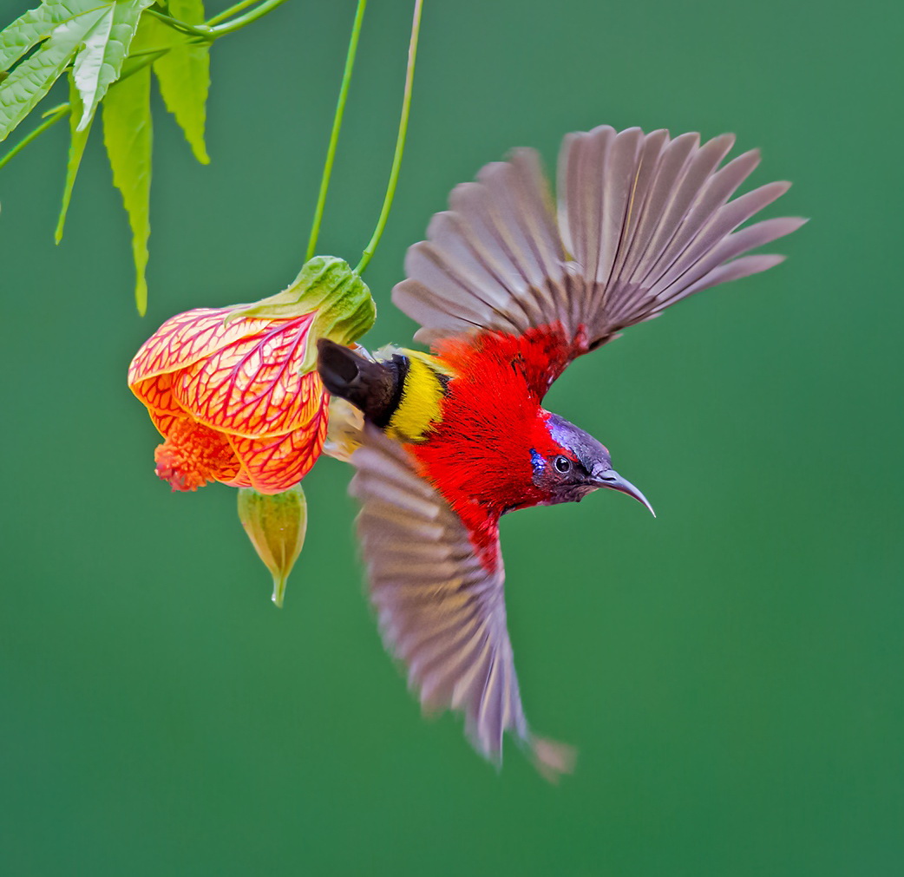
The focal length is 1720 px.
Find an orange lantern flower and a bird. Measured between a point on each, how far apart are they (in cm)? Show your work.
Orange lantern flower: at (248, 382), depth ≈ 27.5 cm
Bird: at (502, 375), depth ≈ 29.0 cm
Offset across the image ≈ 4.1 cm
Depth offset = 29.0 - 27.5 = 1.5 cm
Distance = √(offset across the image² + depth offset²) = √(4.1² + 1.5²) = 4.4 cm
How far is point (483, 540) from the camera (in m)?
0.29
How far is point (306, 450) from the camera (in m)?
0.28
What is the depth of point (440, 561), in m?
0.29
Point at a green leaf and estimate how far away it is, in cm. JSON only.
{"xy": [132, 163], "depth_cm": 29.5}
